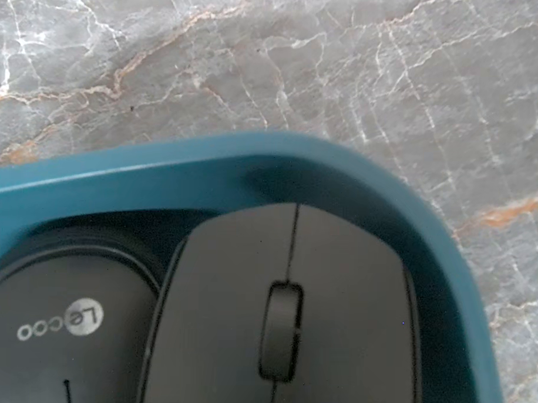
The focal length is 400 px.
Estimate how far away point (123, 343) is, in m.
0.105
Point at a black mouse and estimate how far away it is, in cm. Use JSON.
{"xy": [278, 322], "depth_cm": 7.6}
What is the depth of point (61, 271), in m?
0.105
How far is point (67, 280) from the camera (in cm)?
10.5
